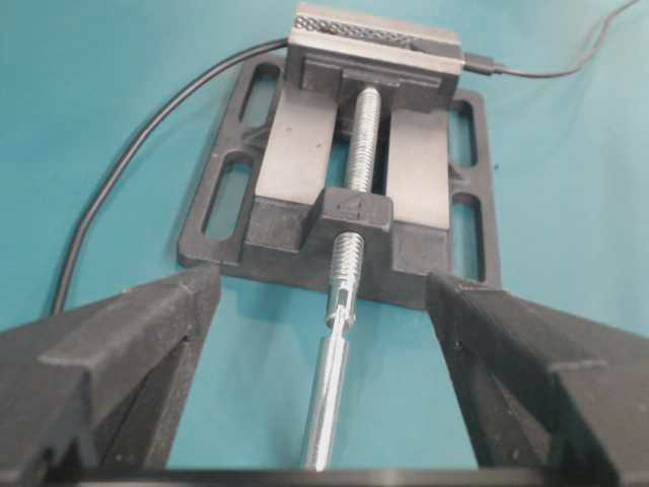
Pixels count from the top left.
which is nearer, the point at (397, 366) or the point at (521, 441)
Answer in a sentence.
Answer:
The point at (521, 441) is closer to the camera.
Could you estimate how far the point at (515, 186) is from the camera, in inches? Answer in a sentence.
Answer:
The depth is 15.9 inches.
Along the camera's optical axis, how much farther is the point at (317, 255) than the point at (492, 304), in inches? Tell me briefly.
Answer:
Something like 7.0 inches.
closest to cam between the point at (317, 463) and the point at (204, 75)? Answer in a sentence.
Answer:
That would be the point at (317, 463).
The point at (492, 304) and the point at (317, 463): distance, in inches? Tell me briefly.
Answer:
~5.4 inches
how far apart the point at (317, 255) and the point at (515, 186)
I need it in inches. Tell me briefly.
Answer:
Estimated: 6.4 inches.
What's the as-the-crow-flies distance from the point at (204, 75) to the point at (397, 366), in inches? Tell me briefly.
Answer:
Somewhere around 8.2 inches.
